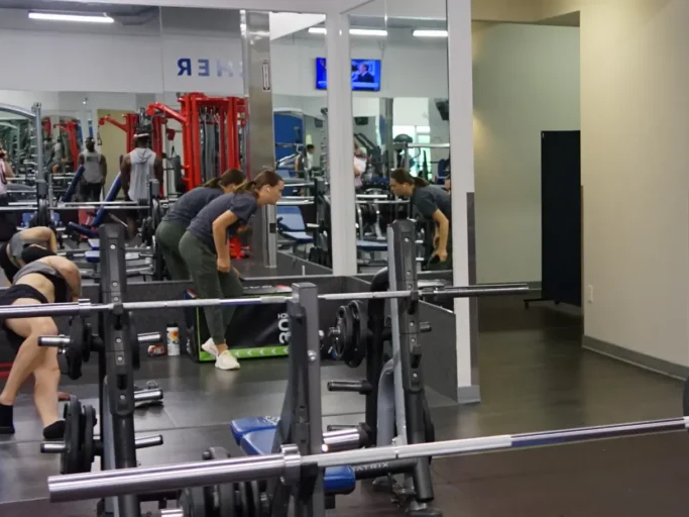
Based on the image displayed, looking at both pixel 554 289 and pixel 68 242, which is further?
pixel 554 289

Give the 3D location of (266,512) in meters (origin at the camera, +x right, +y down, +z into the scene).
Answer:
(-0.22, 0.71, 2.46)

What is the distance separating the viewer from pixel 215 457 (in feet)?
8.73

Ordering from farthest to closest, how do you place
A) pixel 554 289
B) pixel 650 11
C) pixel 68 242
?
pixel 554 289, pixel 68 242, pixel 650 11

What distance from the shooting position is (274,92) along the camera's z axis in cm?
768

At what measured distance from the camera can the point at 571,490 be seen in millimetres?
4070

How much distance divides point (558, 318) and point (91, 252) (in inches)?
174

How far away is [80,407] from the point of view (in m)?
3.30

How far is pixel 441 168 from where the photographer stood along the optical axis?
5.67 m

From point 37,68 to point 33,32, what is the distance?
0.97 feet

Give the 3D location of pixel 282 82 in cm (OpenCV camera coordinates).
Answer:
(-53, -152, 764)

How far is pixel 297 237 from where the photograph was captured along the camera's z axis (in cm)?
764

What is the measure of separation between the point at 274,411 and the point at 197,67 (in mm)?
3757

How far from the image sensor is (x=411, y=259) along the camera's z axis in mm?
3661

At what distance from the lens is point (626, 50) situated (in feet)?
21.3

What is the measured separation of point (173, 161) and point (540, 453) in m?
4.42

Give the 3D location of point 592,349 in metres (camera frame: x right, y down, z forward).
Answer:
(1.98, 0.73, 7.09)

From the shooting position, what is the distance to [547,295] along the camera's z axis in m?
9.09

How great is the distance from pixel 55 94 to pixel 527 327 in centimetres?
463

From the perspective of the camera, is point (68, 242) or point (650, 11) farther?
point (68, 242)

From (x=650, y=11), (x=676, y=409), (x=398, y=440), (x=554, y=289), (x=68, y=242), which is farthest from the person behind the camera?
(x=554, y=289)

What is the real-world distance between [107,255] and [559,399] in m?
3.37

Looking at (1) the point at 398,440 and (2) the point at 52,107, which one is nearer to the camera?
(1) the point at 398,440
